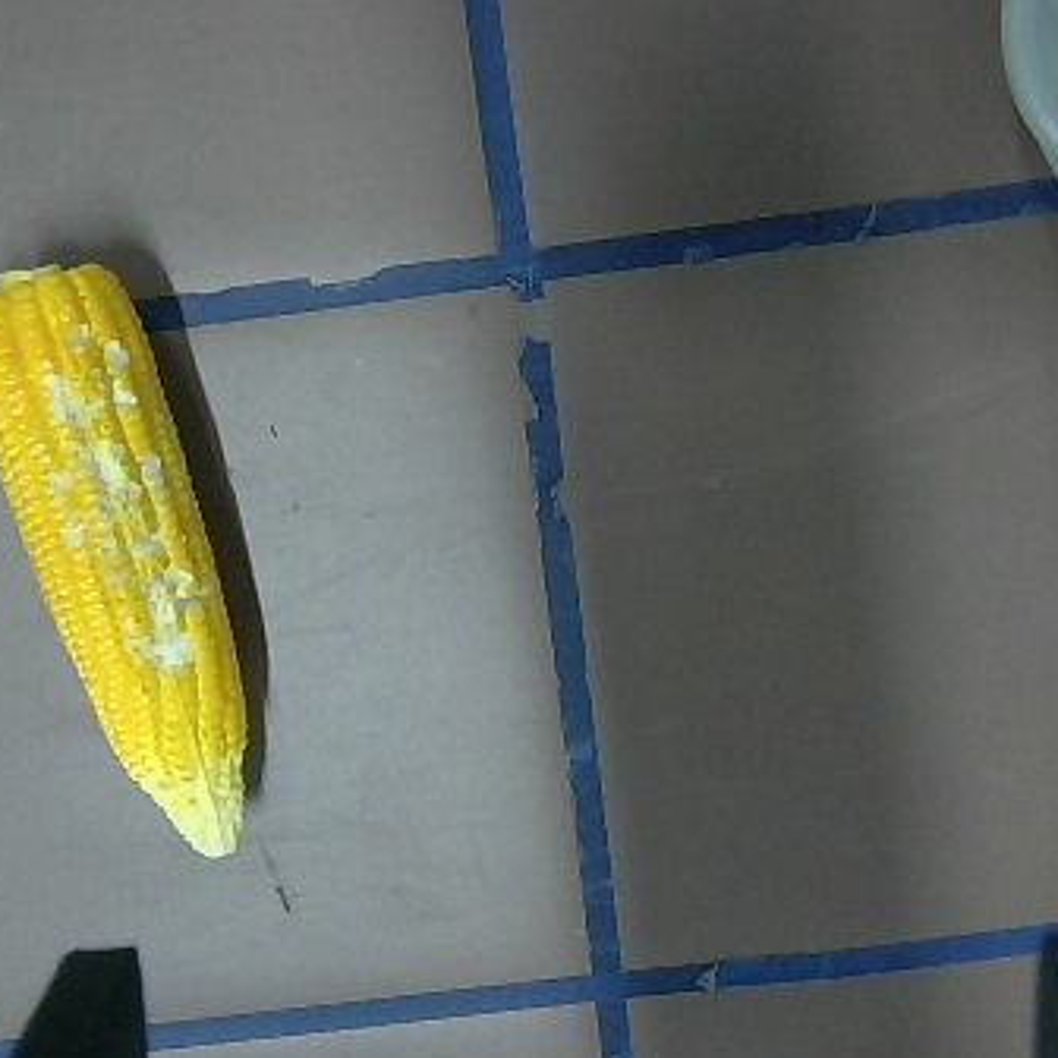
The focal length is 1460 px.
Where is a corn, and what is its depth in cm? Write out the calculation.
Location: (55, 351)
Opposite edges: (26, 271), (220, 854)
Apparent size = √((220 - 26)² + (854 - 271)²) = 614 px
True size ≈ 18.2 cm
Depth = focal length × true size / apparent size = 1460 × 18.2 / 614 = 43.3 cm
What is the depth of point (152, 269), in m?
0.435
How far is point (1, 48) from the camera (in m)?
0.422
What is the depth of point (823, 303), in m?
0.433
